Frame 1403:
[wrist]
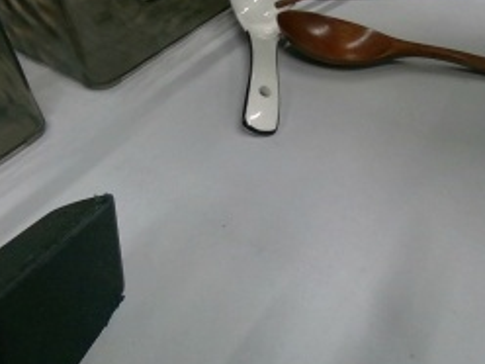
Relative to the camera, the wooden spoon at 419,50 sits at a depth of 9.1 inches.
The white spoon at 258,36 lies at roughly 9.1 inches from the camera.
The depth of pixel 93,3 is 7.6 inches.
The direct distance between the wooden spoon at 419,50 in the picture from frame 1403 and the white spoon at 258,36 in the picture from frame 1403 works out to 3.6 inches.
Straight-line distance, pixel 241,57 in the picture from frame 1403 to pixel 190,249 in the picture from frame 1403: 5.0 inches.
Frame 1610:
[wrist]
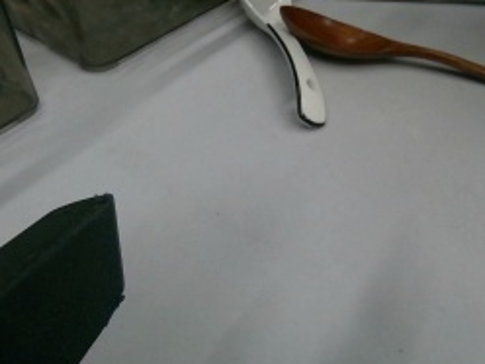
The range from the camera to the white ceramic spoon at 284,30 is 9.2 inches.
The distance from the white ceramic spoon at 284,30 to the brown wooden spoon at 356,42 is 1.6 inches.
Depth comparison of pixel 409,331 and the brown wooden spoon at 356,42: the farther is the brown wooden spoon at 356,42.
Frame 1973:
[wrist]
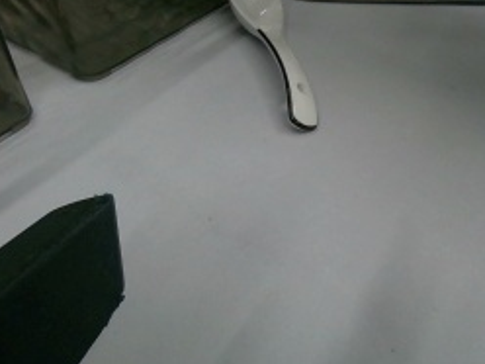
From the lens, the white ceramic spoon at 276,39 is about 9.3 inches away.
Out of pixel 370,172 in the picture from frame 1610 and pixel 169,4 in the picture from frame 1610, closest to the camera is pixel 370,172 in the picture from frame 1610.
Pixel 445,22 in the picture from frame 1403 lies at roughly 10.8 inches from the camera.
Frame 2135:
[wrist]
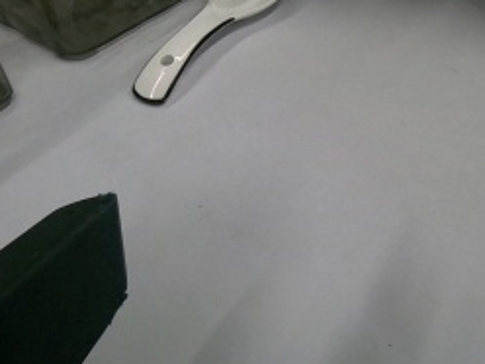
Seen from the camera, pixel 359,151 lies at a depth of 7.2 inches.
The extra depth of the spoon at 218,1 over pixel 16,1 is 1.4 inches.
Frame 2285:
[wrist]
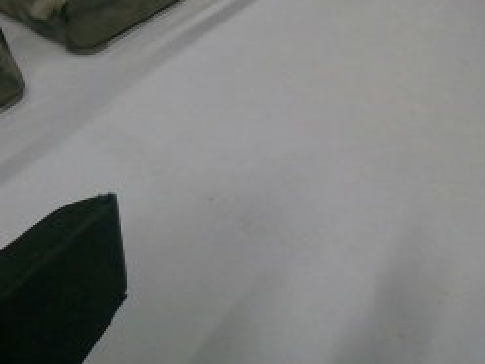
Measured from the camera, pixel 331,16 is 9.7 inches away.
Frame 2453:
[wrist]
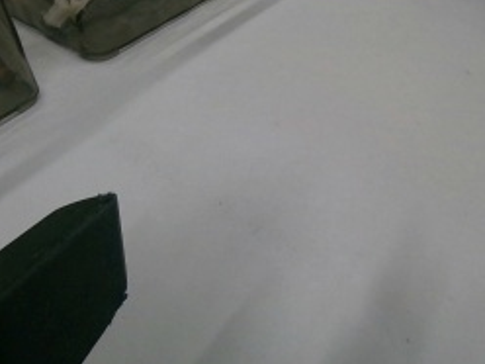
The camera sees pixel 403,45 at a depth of 9.5 inches.
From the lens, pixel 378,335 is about 5.2 inches away.
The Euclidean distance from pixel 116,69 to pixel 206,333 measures 5.5 inches.
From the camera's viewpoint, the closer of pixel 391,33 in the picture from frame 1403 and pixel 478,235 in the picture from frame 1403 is pixel 478,235 in the picture from frame 1403.
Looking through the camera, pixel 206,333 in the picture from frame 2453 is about 5.2 inches away.
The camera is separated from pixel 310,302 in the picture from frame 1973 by 5.8 inches.
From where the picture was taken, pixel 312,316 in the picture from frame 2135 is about 5.3 inches away.
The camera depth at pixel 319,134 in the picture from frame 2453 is 7.5 inches.
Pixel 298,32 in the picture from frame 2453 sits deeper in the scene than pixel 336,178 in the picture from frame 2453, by 2.8 inches.
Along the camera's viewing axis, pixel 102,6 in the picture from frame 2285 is 8.0 inches out.
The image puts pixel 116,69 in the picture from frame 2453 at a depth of 8.4 inches.
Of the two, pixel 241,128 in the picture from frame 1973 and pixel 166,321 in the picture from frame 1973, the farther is pixel 241,128 in the picture from frame 1973.
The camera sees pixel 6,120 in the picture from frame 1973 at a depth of 7.5 inches.
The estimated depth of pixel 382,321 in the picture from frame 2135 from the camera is 5.3 inches.
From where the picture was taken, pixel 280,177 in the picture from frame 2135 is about 6.8 inches away.
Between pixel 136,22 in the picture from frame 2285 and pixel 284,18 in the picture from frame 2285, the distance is 3.2 inches.
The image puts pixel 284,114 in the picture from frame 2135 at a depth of 7.7 inches.
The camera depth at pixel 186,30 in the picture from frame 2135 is 8.8 inches.
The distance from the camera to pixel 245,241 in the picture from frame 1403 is 6.4 inches.
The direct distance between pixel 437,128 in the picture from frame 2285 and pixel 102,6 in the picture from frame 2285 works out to 6.5 inches.
